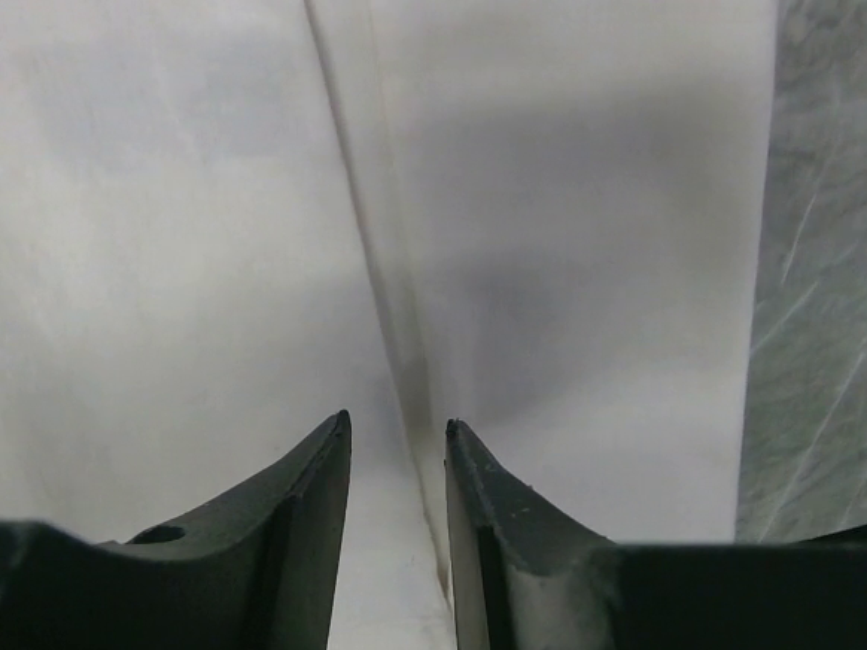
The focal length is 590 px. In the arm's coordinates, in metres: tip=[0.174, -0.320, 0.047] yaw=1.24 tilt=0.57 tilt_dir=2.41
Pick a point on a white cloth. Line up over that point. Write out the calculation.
White cloth: pixel (484, 219)
Where the gripper would land: (377, 383)
Gap right in the picture ≈ 0.032 m
Gap up in the picture ≈ 0.049 m
Picture right, in the arm's axes = (cos(yaw), sin(yaw)) = (cos(1.24), sin(1.24)) = (0.325, 0.946)
Picture up, in the arm's axes = (-sin(yaw), cos(yaw)) = (-0.946, 0.325)
Move = gap right × picture right + gap up × picture up = 0.032 × (0.325, 0.946) + 0.049 × (-0.946, 0.325) = (-0.036, 0.046) m
New position = tip + move = (0.174, -0.320) + (-0.036, 0.046) = (0.138, -0.274) m
Length of the move = √((-0.036)² + 0.046²) = 0.058 m
Already lined up (within 0.02 m)? 0.058 ≥ 0.02, so no
